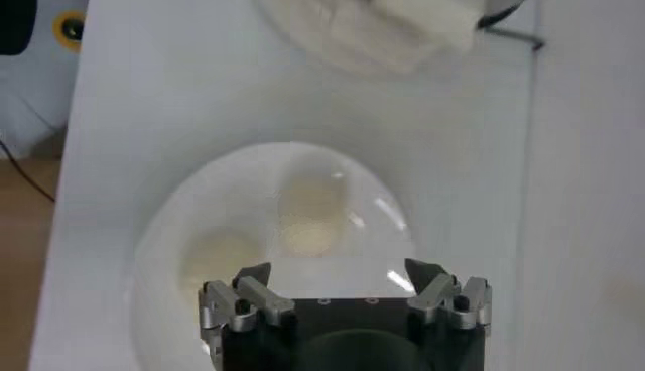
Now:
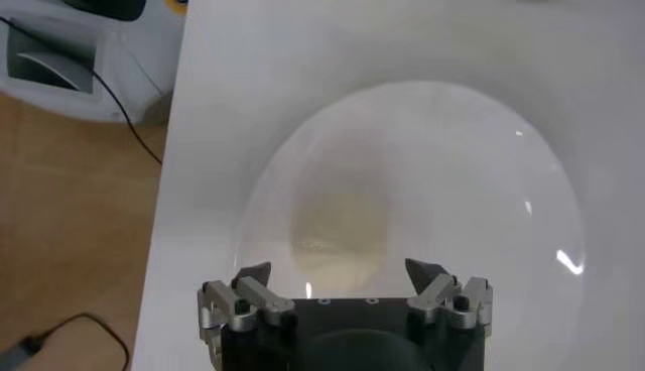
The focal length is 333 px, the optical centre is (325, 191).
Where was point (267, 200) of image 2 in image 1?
[157, 240]
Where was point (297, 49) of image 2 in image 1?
[181, 114]
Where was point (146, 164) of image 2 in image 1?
[34, 202]
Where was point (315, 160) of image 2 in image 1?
[199, 205]
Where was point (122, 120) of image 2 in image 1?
[2, 155]
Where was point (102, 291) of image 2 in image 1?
out of view
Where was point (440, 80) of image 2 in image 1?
[302, 135]
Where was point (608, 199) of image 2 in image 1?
[433, 218]
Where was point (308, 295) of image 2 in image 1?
hidden
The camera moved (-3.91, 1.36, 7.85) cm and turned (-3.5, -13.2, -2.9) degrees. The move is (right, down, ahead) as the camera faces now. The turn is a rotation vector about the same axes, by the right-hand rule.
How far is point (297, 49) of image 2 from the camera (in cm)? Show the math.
Same point in image 1: (181, 114)
Lens distortion: small
With the camera's turn undone = (181, 114) rotated by (3.5, 13.2, 2.9) degrees = (268, 93)
Parallax in y = 93 − 49 = 44 px
Pixels from centre = 93 − 191 = -98 px
Depth = (focal length × move down − pixels from centre × move ahead) ÷ parallax = (333 × 1.36 − (-98) × 7.85) ÷ 44 = (452.88 − (-769.3)) ÷ 44 = 1222.18 ÷ 44 = 27.8 cm
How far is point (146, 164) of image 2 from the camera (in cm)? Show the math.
Same point in image 1: (34, 202)
Lens distortion: small
With the camera's turn undone = (34, 202) rotated by (3.5, 13.2, 2.9) degrees = (148, 171)
Parallax in y = 171 − 164 = 7 px, too small to triangulate
Estimated depth ≈ 100.4 cm
